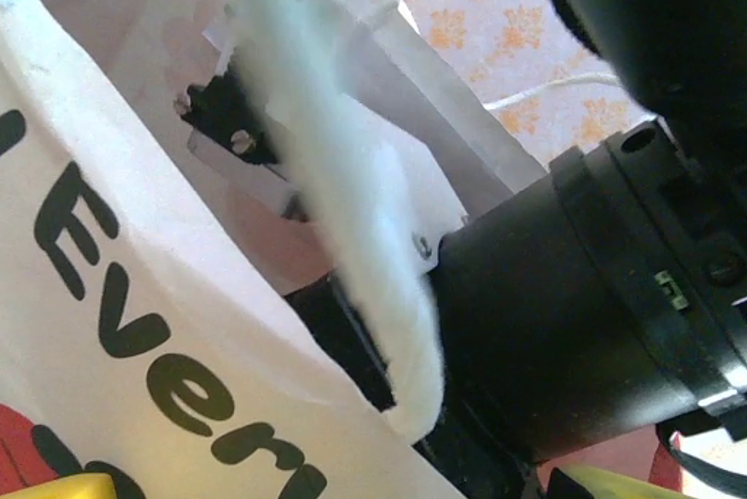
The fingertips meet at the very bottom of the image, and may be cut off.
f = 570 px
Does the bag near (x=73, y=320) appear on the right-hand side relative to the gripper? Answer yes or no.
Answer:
No
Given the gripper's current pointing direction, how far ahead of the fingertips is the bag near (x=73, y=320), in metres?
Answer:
Still 0.006 m.
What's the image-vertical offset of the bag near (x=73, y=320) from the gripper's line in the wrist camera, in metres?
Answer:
Target offset 0.029 m up.
